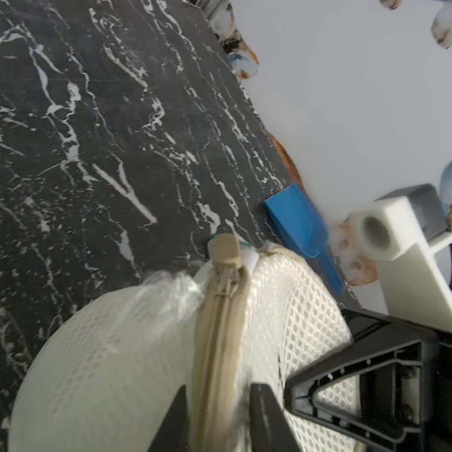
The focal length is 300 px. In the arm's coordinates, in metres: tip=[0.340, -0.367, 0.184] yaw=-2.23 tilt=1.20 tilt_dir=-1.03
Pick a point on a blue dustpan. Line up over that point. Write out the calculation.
Blue dustpan: pixel (299, 224)
Going straight down, the gripper lands at: (228, 400)
Error right in the image ~ 0.309 m
Error up in the image ~ 0.281 m
Image right, in the arm's axes = (cos(yaw), sin(yaw)) = (cos(-2.23), sin(-2.23)) = (-0.612, -0.790)
Image up, in the arm's axes = (-sin(yaw), cos(yaw)) = (0.790, -0.612)
Move = error right * image right + error up * image up = 0.309 * (-0.612, -0.790) + 0.281 * (0.790, -0.612) = (0.033, -0.416) m
New position = tip + move = (0.340, -0.367) + (0.033, -0.416) = (0.373, -0.783) m
Distance to move = sqrt(0.033**2 + (-0.416)**2) = 0.417 m
Lined up to begin with (within 0.02 m)? 0.417 >= 0.02, so no
